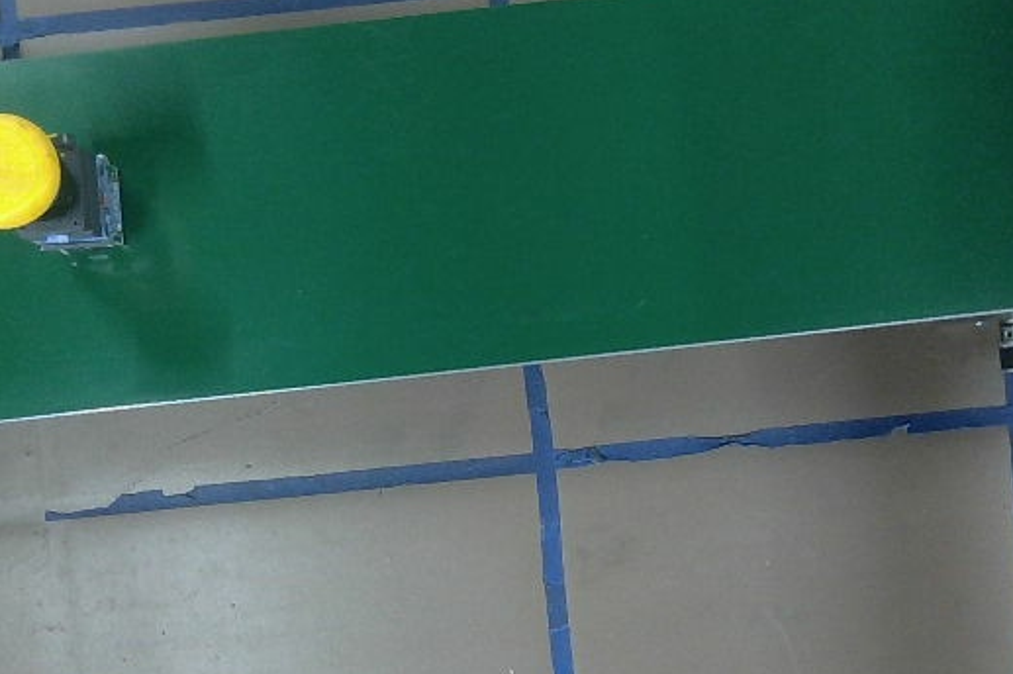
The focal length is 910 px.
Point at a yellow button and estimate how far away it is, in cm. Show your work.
Position in the image: (4, 179)
Edges: (1, 114), (1, 228)
Apparent size = 228 - 114 = 114 px
Real size ≈ 3.9 cm
Depth = focal length * real size / apparent size = 910 * 3.9 / 114 = 31.1 cm
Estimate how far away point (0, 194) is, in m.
0.321
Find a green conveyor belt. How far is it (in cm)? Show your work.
Position in the image: (849, 149)
Edges: (449, 15), (487, 366)
Apparent size = sqrt((487 - 449)^2 + (366 - 15)^2) = 353 px
Real size ≈ 14.8 cm
Depth = focal length * real size / apparent size = 910 * 14.8 / 353 = 38.2 cm
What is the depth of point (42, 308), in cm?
38.2
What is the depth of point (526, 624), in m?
0.457
